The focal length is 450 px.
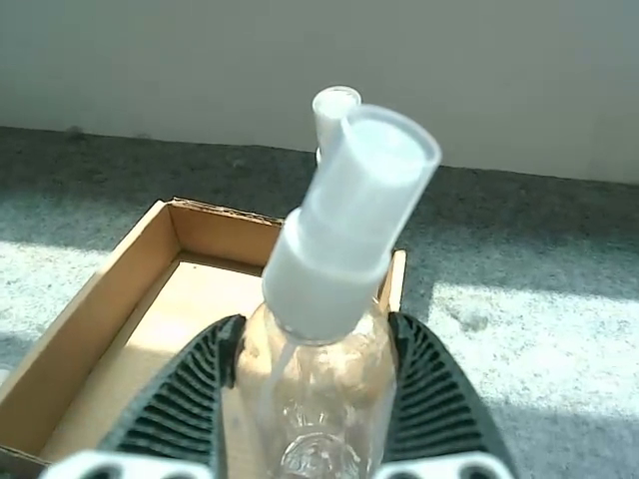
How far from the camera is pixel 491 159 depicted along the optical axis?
1.319 ft

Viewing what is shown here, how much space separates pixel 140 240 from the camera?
259mm

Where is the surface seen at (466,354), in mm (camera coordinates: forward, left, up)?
(260, -78, -66)

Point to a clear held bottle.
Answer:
(315, 400)

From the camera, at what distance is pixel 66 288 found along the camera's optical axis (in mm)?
280

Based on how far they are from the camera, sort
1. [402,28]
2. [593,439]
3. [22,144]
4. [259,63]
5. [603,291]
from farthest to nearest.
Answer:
[22,144] → [259,63] → [402,28] → [603,291] → [593,439]

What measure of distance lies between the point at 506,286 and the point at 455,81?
0.17 metres

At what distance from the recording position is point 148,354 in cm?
24.6

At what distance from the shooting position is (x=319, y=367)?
0.345ft

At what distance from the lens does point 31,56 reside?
0.38m

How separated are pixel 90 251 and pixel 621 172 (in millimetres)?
435

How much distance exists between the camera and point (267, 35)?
34.7 cm

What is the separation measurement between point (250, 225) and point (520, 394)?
0.18 m

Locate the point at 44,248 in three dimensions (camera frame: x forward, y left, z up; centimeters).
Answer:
(30.4, 19.3, -0.6)

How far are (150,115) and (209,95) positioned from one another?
60 millimetres

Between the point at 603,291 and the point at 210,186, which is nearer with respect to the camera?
the point at 603,291

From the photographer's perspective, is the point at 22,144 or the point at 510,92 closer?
the point at 510,92

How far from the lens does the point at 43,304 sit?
270mm
